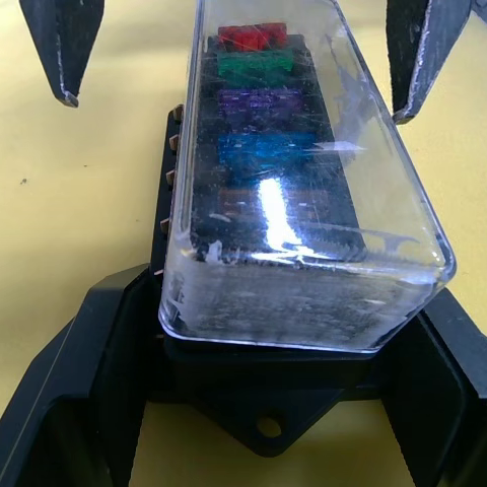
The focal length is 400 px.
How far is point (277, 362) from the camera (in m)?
0.066
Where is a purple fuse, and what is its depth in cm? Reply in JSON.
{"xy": [270, 107], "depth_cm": 8.9}
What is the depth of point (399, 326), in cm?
6.6
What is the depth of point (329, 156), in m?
0.077
